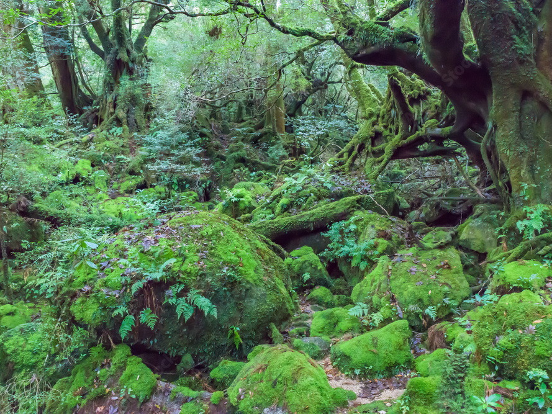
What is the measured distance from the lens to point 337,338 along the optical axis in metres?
4.76

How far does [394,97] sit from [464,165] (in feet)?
8.90

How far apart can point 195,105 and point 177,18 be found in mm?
6097

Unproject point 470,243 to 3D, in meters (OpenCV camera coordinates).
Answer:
(3.31, 0.61, 5.93)

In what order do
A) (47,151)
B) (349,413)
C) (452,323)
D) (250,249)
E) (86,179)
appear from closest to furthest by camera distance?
1. (349,413)
2. (452,323)
3. (250,249)
4. (47,151)
5. (86,179)

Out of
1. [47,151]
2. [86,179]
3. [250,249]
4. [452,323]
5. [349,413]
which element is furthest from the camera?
[86,179]

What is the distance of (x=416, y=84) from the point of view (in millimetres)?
8940

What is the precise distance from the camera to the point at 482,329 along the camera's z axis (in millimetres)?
3245

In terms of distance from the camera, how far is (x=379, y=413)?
3.20m

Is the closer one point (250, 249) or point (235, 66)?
point (250, 249)

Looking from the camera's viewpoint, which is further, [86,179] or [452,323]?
[86,179]

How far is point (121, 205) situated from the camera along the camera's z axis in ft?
31.5

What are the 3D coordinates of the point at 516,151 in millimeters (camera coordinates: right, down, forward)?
(3718, -854, 5390)

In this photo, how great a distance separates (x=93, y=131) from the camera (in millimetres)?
13483

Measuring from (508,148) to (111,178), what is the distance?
11.4 metres

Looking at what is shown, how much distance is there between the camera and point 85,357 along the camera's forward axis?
432 cm

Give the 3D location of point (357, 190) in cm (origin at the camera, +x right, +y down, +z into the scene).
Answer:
(206, -42, 872)

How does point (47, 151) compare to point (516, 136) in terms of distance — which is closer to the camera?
point (516, 136)

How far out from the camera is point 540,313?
309 centimetres

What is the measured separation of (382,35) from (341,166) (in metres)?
5.02

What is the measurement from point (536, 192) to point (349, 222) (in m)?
3.18

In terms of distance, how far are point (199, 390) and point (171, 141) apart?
10293 millimetres

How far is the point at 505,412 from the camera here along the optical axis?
8.69ft
